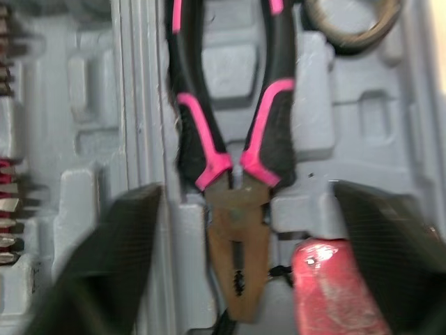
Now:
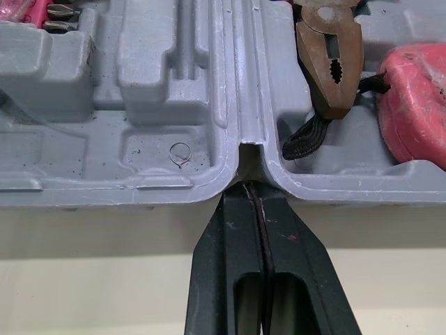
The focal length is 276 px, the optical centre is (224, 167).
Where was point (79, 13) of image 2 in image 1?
[19, 234]
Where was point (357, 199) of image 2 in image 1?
out of view
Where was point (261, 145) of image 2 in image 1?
out of view
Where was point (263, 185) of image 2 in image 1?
out of view
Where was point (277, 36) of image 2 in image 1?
[185, 252]
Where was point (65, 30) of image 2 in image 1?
[11, 262]
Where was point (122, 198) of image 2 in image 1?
out of view
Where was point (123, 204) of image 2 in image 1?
out of view
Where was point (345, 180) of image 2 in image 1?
out of view
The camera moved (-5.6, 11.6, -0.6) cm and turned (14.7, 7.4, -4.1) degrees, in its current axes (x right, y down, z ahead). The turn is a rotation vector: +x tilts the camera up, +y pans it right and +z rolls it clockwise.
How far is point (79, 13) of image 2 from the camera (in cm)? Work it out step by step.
Match in image 1: (19, 234)
Lens distortion: small
Without the rotation = (19, 234) rotated by (-14.7, -7.4, 4.1) degrees = (-78, 310)
Parallax in y = 310 − 13 = 297 px
Pixels from centre = 310 − 167 = 143 px
Depth = (focal length × move down − pixels from centre × move ahead) / parallax = (276 × 11.6 − 143 × (-0.6)) / 297 = (3201.6 − (-85.8)) / 297 = 3287.4 / 297 = 11.1 cm
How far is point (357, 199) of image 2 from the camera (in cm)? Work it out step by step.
Match in image 1: out of view, so can't triangulate
Estimated depth ≈ 8.4 cm
